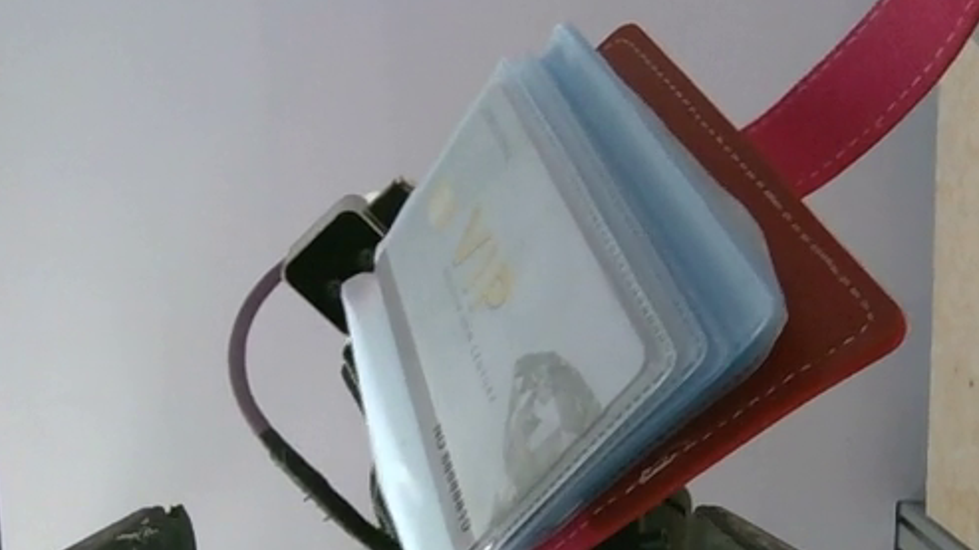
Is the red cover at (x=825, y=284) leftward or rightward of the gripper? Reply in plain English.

Right, that's it.

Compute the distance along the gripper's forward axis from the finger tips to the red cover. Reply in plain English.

0.6 inches forward.

